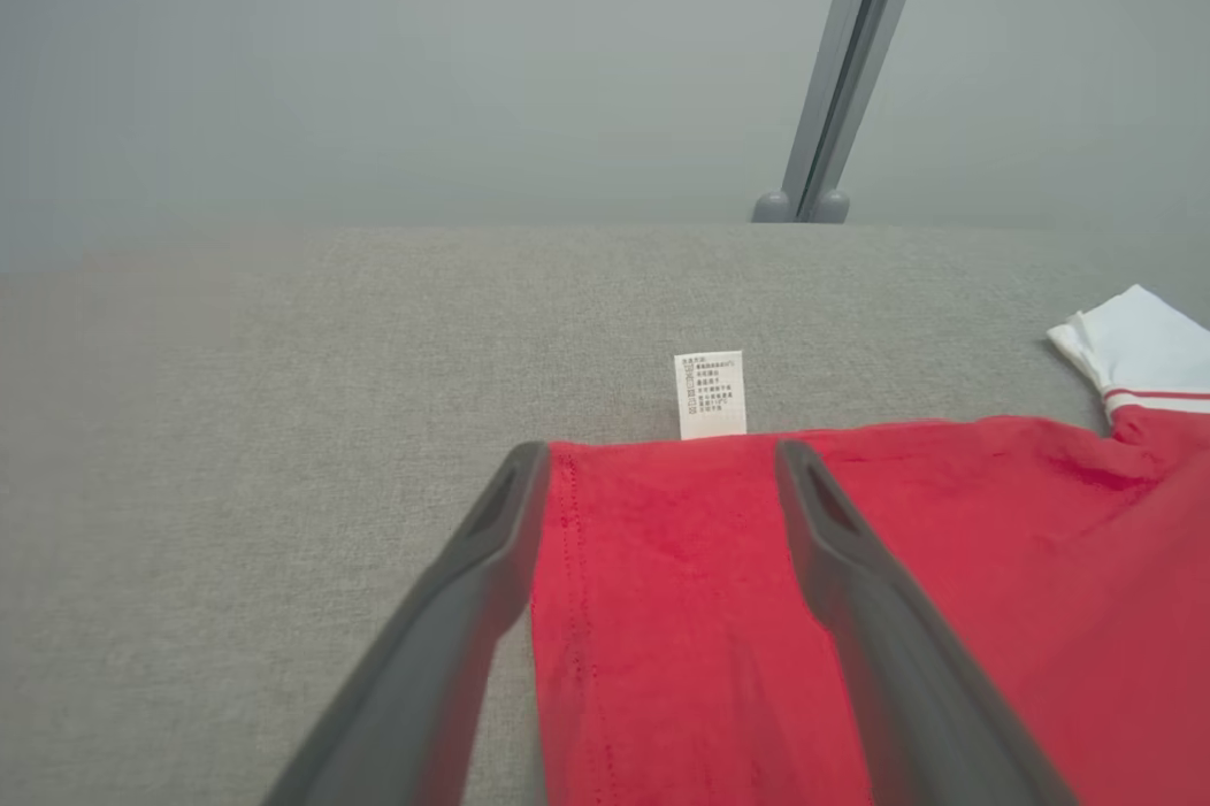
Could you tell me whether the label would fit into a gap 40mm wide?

Yes

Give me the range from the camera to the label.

Maybe 214mm.

